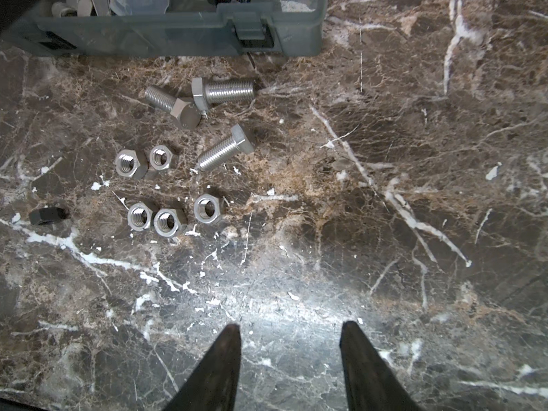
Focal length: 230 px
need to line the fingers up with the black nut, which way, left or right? Left.
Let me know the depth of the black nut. Estimated at 22.0 cm.
